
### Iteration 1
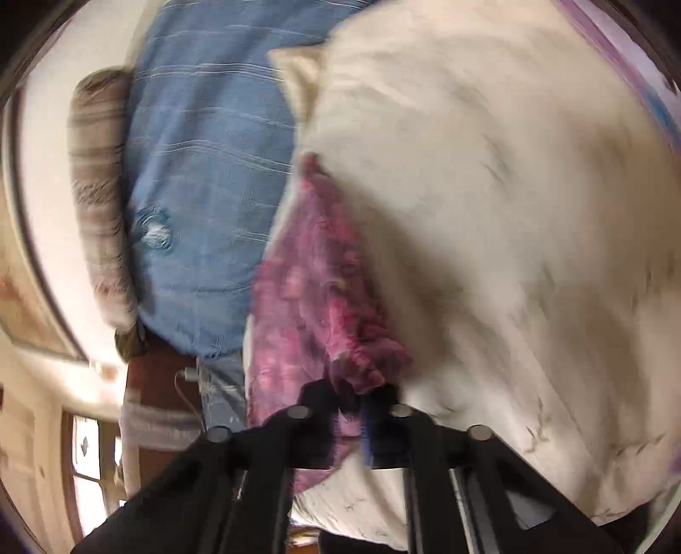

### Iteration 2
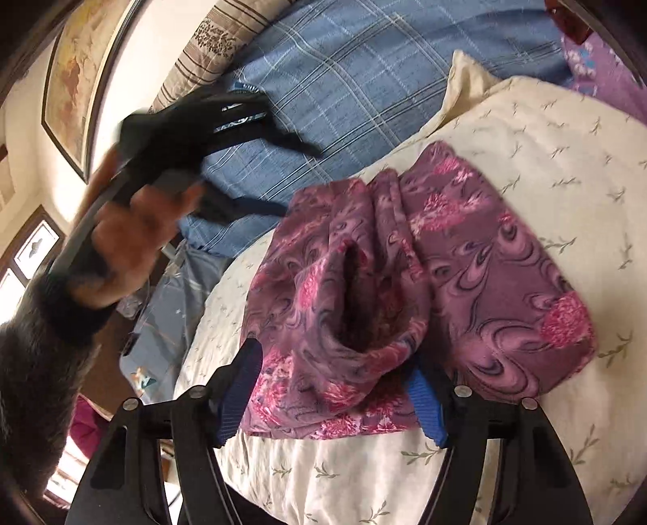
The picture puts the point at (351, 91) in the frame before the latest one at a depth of 20.3 centimeters.
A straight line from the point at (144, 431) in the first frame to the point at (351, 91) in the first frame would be 111.1 centimeters long.
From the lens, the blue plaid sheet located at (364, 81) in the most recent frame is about 33.7 centimeters away.
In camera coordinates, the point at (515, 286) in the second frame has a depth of 10.2 centimeters.
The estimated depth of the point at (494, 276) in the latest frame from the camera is 11.4 centimeters.
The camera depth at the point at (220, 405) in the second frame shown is 6.9 centimeters.
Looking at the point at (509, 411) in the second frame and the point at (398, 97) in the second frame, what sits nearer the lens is the point at (509, 411) in the second frame.
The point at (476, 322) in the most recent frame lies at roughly 11.0 centimeters from the camera.
